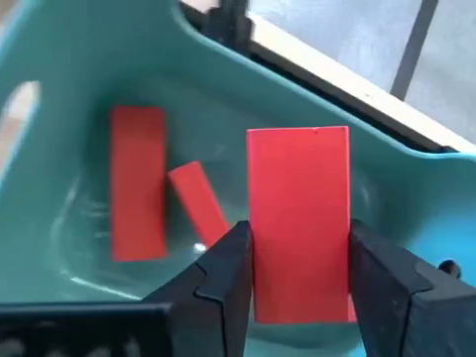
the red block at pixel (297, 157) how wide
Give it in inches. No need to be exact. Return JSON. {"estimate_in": 1}
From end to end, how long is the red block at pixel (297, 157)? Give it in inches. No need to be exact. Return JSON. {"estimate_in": 2}
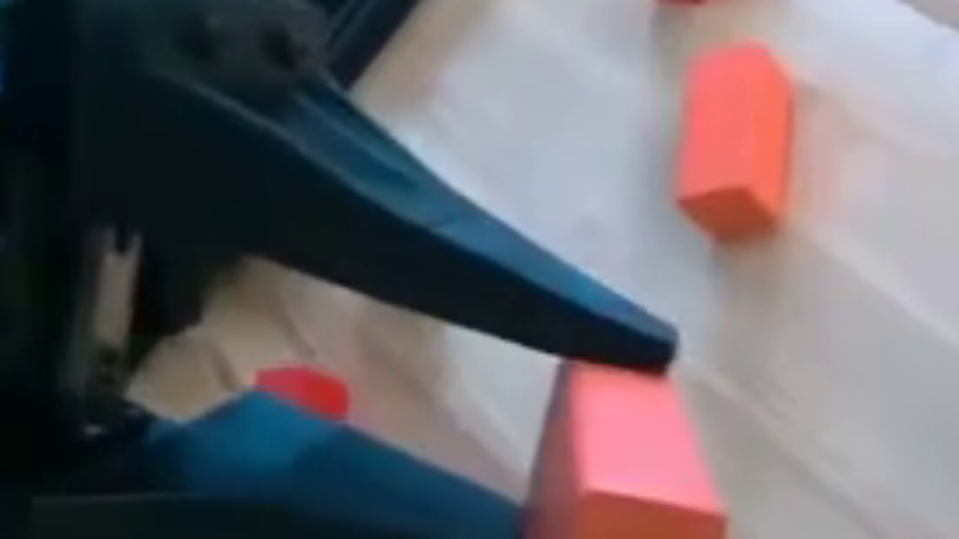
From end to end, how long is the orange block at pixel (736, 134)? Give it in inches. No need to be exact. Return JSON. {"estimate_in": 3}
